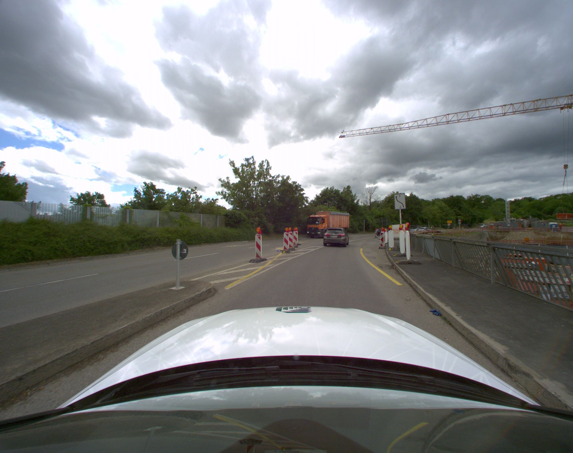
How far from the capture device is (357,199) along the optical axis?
50113 mm

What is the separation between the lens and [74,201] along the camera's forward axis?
4359 centimetres

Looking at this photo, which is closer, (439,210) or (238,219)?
(238,219)

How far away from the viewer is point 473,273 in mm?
5855

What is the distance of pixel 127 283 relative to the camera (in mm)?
5668

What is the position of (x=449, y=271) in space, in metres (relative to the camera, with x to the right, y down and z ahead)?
(4.59, 1.31, 6.17)

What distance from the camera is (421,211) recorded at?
206ft

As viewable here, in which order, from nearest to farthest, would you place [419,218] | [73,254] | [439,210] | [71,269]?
[71,269], [73,254], [419,218], [439,210]

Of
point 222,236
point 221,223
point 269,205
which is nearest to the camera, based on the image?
point 222,236

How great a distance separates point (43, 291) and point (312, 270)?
6.89m

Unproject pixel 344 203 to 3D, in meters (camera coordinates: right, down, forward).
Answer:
(12.59, -5.10, 50.34)

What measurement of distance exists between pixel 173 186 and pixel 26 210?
8.45m

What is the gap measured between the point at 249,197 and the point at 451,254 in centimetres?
2492

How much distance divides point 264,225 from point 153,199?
12514 millimetres

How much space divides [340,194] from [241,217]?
3464 centimetres

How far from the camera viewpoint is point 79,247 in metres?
10.2

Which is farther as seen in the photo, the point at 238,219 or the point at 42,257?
the point at 238,219

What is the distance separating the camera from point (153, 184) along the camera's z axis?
4262 cm

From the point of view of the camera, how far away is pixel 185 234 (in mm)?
15783

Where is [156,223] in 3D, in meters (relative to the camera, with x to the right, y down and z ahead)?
(-9.68, -0.16, 15.46)

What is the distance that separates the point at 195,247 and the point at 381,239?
44.5 ft

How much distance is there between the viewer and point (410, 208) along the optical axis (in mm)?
60600

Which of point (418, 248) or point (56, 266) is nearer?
point (56, 266)
